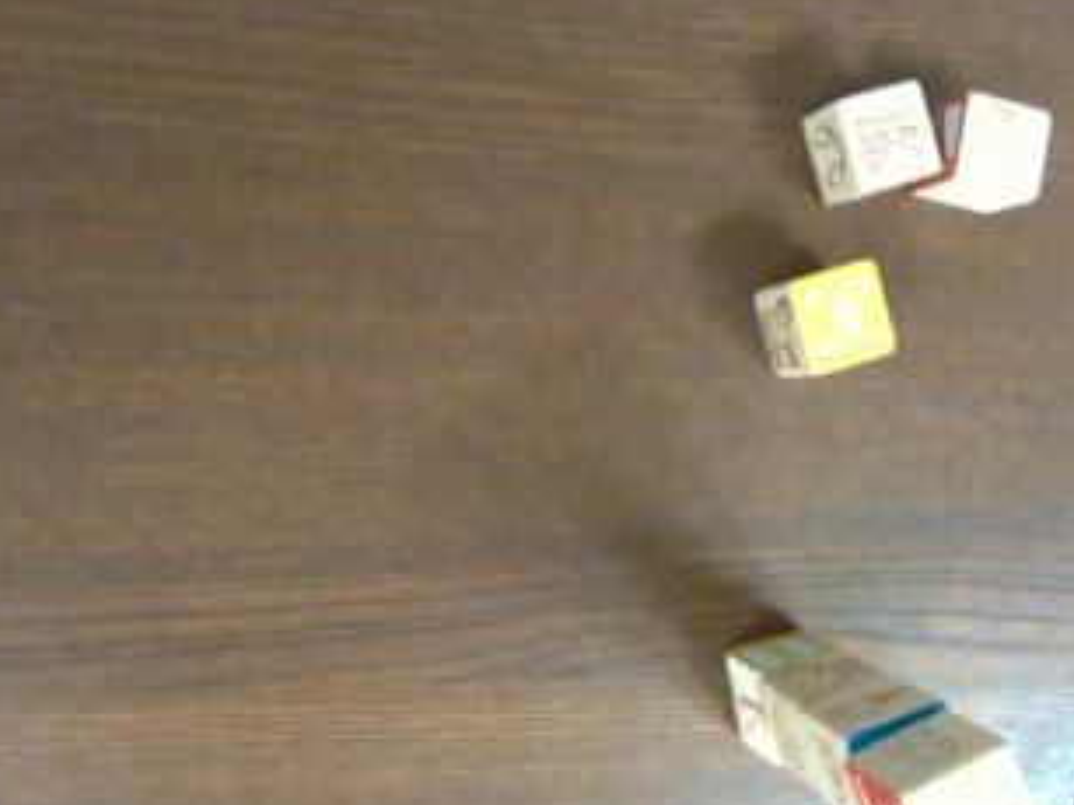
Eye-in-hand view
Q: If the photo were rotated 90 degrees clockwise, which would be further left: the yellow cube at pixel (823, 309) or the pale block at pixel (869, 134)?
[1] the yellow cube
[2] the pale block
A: [1] the yellow cube
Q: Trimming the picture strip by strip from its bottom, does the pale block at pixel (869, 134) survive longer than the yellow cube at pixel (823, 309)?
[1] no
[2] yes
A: [2] yes
